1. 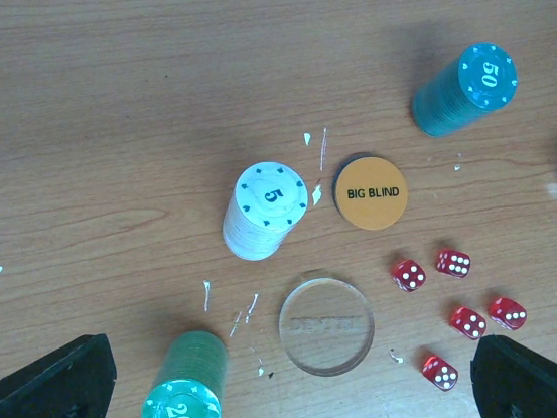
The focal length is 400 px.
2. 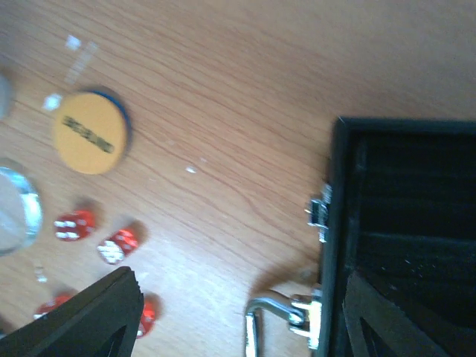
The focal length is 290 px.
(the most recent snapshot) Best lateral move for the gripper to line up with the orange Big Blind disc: left.
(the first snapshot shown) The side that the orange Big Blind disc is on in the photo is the right.
